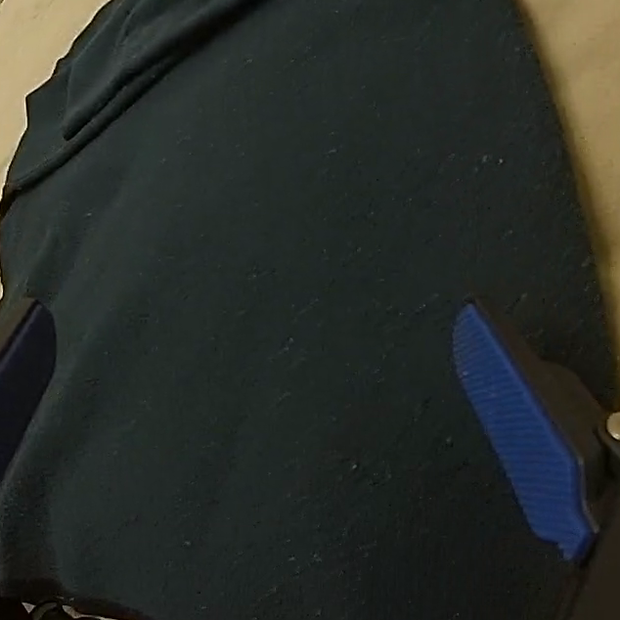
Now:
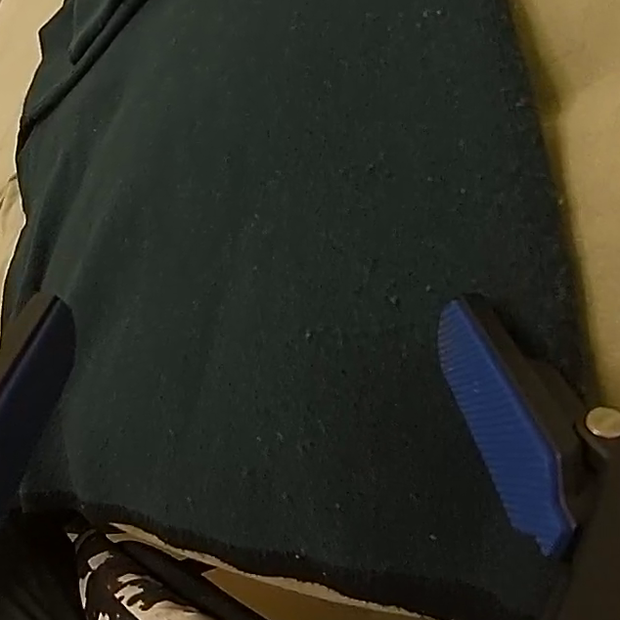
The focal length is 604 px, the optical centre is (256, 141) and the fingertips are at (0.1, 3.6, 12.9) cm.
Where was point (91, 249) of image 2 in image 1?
[87, 344]
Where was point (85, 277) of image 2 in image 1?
[80, 370]
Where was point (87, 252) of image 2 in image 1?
[82, 345]
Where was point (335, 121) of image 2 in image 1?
[382, 263]
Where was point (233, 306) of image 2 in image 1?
[261, 434]
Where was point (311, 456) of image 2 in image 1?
[350, 577]
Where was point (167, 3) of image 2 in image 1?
[177, 94]
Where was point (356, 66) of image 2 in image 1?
[405, 208]
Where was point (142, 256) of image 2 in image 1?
[151, 368]
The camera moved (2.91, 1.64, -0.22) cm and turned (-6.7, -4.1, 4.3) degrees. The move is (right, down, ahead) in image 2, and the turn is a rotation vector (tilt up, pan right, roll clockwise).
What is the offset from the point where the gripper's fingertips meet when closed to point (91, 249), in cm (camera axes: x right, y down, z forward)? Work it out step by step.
Match in image 1: (87, 344)
Lens distortion: large, but it mostly cancels out here
Corrected for the turn = (87, 344) rotated by (6.7, 4.1, -4.3) degrees = (150, 275)
Disparity in x = 150 - 91 = 59 px
Pixels from centre = 150 - 256 = -106 px
Depth = (focal length * move right - pixels from centre * move ahead) / disparity = (604 * 2.91 - (-106) * (-0.22)) / 59 = (1757.64 - 23.32) / 59 = 1734.32 / 59 = 29.4 cm
Right of the camera ~ -8.4 cm
Down from the camera ~ 5.5 cm
Offset = (right, down, depth) - fingertips = (-8.4, 5.5, 29.4) - (0.1, 3.6, 12.9) = (-8.5, 1.9, 16.5) cm
Between the fingers? no
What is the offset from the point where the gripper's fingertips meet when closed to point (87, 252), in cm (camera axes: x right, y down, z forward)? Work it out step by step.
Match in image 1: (82, 345)
Lens distortion: large, but it mostly cancels out here
Corrected for the turn = (82, 345) rotated by (6.7, 4.1, -4.3) degrees = (145, 276)
Disparity in x = 145 - 87 = 58 px
Pixels from centre = 145 - 256 = -111 px
Depth = (focal length * move right - pixels from centre * move ahead) / disparity = (604 * 2.91 - (-111) * (-0.22)) / 58 = (1757.64 - 24.42) / 58 = 1733.22 / 58 = 29.9 cm
Right of the camera ~ -8.7 cm
Down from the camera ~ 5.8 cm
Offset = (right, down, depth) - fingertips = (-8.7, 5.8, 29.9) - (0.1, 3.6, 12.9) = (-8.8, 2.2, 17.0) cm
Between the fingers? no
